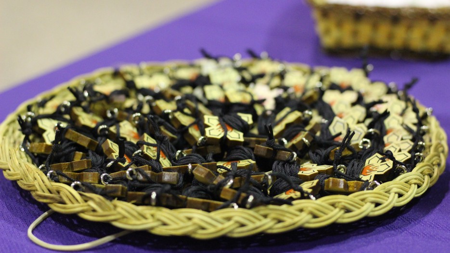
**Question:** The white cord seen at (69, 246) from pixel (29, 217), distance?
**Answer:** 5.5 cm

**Question:** Give me the direct distance from the pendant with orange detail seen at (220, 131) to the pile of pendants seen at (226, 134).
**Answer:** 0.8 cm

**Question:** Tell me the distance from the camera to pixel (437, 207).
**Answer:** 53.9 cm

**Question:** please estimate depth for the pendant with orange detail seen at (220, 131)
**Answer:** 56.0 cm

**Question:** Measure the carved wooden pendant seen at (298, 194) to pixel (437, 207), straight line.
**Answer:** 11.7 cm

**Question:** What's the camera depth reading for the white cord seen at (69, 246)?
**Answer:** 49.1 cm

**Question:** Is the pile of pendants out past 26 cm from the camera? Yes or no?
**Answer:** yes

**Question:** Tell me how far into the scene pixel (448, 210) sits, measured from the camera.
**Answer:** 53.5 cm

